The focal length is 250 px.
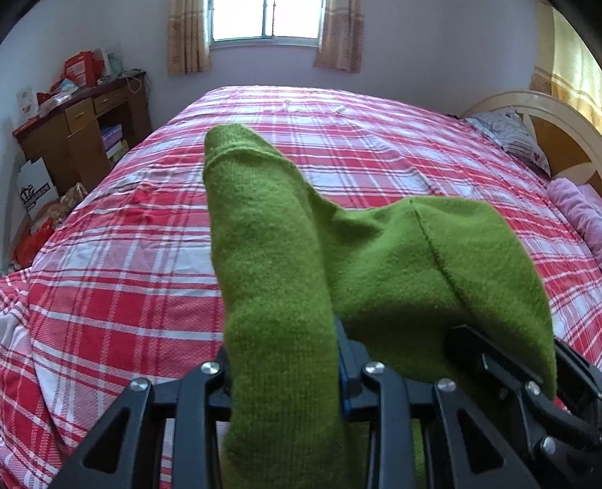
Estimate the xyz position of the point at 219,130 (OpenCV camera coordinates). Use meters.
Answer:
(-0.051, -0.073, 0.136)

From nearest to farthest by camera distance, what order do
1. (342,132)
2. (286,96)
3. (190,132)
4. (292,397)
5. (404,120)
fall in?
(292,397) → (190,132) → (342,132) → (404,120) → (286,96)

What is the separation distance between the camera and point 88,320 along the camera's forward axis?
0.503 feet

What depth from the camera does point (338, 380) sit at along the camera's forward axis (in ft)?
0.23

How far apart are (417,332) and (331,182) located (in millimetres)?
289

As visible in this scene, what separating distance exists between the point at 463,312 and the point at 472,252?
3.2 centimetres

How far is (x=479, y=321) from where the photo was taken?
0.08 metres

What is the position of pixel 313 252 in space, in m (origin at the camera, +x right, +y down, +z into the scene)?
(0.005, 0.003, 0.099)

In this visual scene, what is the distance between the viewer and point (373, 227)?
0.475 ft

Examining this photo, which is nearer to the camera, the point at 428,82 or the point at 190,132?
the point at 190,132

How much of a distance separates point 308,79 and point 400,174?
185.0 centimetres

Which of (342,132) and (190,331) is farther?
(342,132)

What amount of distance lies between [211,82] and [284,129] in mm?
1744

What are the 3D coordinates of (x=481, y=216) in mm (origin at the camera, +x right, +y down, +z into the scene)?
(103, -18, 110)

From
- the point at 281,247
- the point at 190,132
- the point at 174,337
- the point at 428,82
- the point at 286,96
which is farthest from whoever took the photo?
the point at 428,82

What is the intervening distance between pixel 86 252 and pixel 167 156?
0.24 m

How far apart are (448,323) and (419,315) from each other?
0.01 m

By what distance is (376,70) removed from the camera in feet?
5.39

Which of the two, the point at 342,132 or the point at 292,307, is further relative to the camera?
the point at 342,132

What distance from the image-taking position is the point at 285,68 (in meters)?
1.65

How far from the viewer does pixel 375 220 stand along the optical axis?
152 millimetres

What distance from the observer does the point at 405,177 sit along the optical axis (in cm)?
40.3

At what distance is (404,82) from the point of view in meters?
1.70
